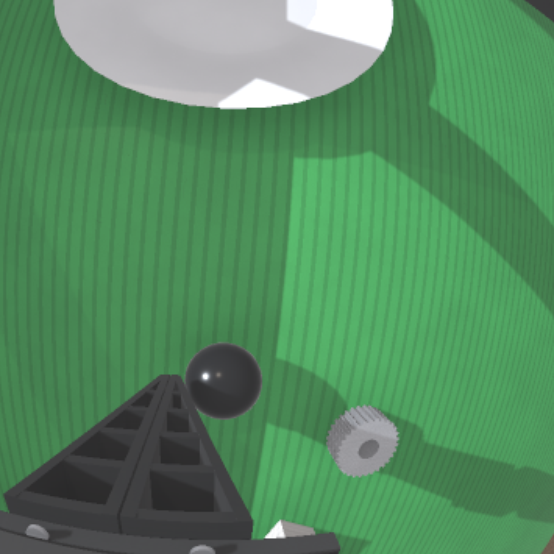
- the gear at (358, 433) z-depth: 19.7 cm.
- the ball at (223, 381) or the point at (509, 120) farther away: The point at (509, 120).
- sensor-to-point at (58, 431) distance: 17.9 cm.
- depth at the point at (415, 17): 20.7 cm.
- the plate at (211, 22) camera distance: 17.5 cm.
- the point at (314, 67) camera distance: 17.9 cm.
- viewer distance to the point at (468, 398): 24.1 cm.
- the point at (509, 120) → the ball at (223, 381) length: 29.7 cm.
